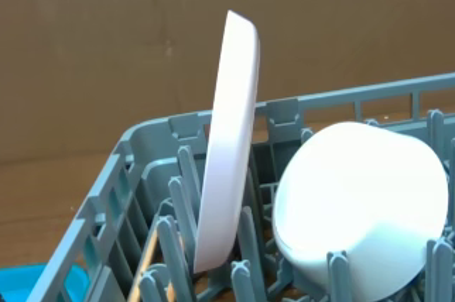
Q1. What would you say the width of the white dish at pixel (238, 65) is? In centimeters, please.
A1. 2.2 cm.

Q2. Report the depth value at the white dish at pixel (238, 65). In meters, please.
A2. 0.261 m.

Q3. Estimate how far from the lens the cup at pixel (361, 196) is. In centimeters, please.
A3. 26.5 cm.

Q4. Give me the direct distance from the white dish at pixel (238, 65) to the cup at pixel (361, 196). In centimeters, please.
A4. 10.4 cm.

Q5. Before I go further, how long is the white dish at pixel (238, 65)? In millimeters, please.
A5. 155 mm.

